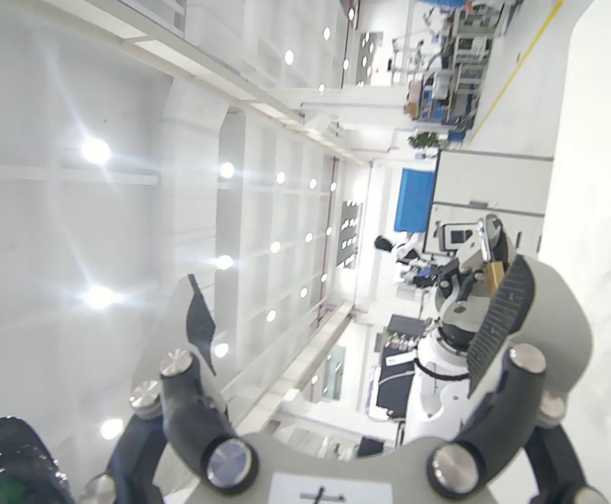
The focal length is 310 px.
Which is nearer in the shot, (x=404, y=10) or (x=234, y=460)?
(x=234, y=460)

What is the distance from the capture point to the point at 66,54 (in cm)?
288.7

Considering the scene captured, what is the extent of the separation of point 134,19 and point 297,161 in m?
4.543

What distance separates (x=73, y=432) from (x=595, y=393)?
4.774m

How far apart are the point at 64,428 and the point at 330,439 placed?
209.47 inches

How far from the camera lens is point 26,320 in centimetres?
289.7

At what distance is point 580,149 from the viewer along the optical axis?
44.0cm

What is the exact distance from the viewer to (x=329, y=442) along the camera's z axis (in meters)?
6.821

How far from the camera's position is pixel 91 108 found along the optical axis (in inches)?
125.76

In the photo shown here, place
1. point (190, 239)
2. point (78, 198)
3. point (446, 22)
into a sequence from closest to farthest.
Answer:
1. point (78, 198)
2. point (190, 239)
3. point (446, 22)

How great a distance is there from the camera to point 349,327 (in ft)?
27.032

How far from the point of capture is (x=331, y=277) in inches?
338.36

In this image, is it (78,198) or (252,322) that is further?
(252,322)

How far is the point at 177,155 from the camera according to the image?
13.288 feet

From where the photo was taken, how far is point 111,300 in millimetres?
3704

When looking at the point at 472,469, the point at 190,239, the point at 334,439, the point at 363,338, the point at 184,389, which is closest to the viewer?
the point at 472,469

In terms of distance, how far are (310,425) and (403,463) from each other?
794.8cm

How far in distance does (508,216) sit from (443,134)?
4844 mm

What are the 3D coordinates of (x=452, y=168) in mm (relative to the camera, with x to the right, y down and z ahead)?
(1013, -583, 2056)

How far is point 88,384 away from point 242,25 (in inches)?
217.13

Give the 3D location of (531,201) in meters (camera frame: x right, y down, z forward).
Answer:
(1.459, -0.329, 1.856)

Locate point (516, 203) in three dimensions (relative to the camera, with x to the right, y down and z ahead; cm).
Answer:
(138.2, -32.2, 189.9)
